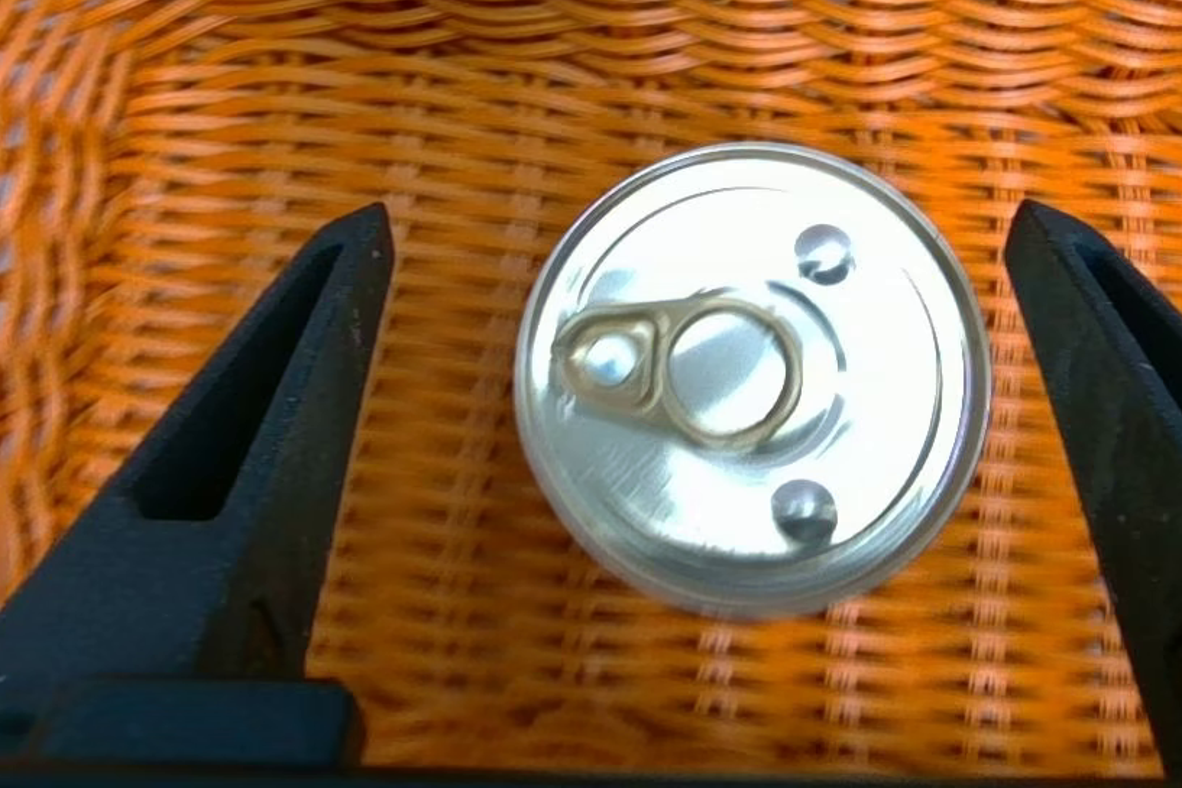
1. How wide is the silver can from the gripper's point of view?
69 mm
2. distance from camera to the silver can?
137 mm
